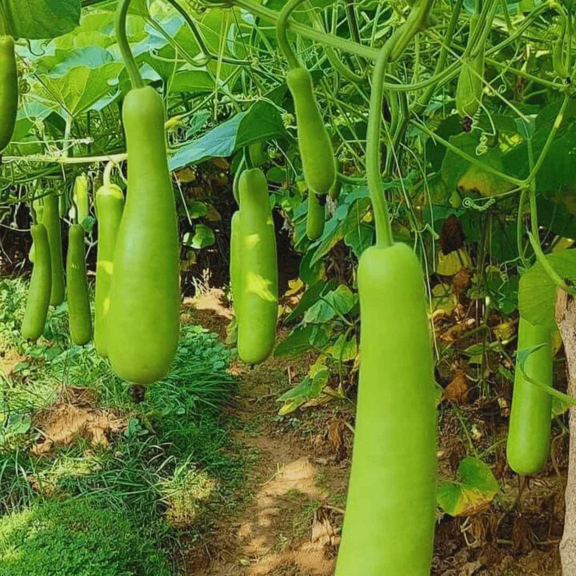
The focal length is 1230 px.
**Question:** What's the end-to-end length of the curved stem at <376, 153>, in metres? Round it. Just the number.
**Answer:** 0.2

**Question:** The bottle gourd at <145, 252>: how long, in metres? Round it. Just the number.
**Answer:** 0.3

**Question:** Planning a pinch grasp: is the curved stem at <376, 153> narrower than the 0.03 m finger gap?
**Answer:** Yes

